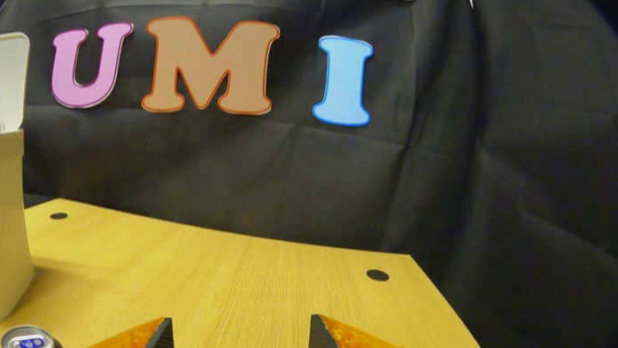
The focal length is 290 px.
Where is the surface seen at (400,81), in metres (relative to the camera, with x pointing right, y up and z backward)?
(0.284, 0.312, -0.806)

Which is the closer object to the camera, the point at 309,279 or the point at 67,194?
the point at 309,279

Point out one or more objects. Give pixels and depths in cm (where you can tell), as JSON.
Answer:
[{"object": "pop can", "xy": [29, 344]}, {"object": "wooden desk", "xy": [224, 287], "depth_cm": 44.6}]

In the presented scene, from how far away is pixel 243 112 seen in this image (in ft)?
2.46

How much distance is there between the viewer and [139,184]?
2.374 feet

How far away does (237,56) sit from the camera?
730mm

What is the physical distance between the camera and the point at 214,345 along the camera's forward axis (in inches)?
11.55

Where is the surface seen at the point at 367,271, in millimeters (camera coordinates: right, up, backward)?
(145, -242, -629)

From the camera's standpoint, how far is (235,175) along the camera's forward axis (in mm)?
764

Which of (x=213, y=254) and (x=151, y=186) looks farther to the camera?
(x=151, y=186)

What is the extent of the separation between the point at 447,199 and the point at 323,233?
0.42 metres

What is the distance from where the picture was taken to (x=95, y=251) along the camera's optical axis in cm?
44.2

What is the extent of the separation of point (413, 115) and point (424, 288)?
52.9 centimetres

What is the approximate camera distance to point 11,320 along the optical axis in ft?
0.57

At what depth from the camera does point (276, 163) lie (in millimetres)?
778

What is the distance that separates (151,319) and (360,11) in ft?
3.33

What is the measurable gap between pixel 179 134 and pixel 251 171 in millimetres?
230

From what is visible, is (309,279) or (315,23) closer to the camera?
(309,279)
